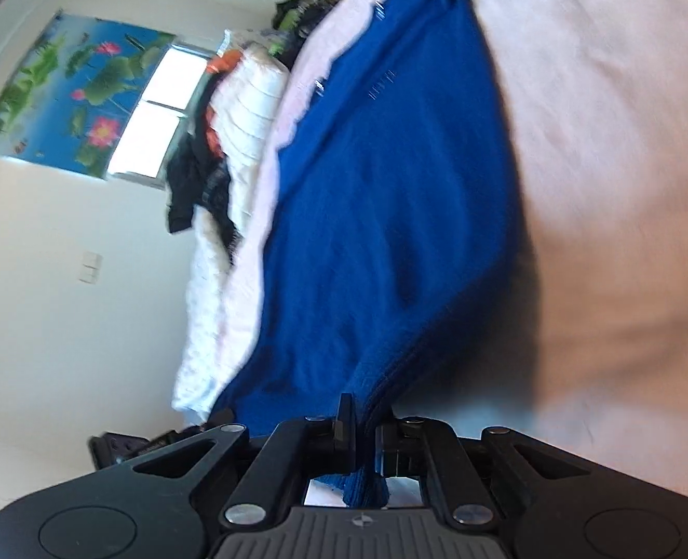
distance camera pixel (x=641, y=354)
Answer:
3.7 inches
distance camera the sheet near (x=650, y=197)
Answer:
4.0 inches
distance camera pixel (x=117, y=96)
Answer:
78.9 inches
distance camera pixel (x=372, y=74)
Answer:
14.4 inches
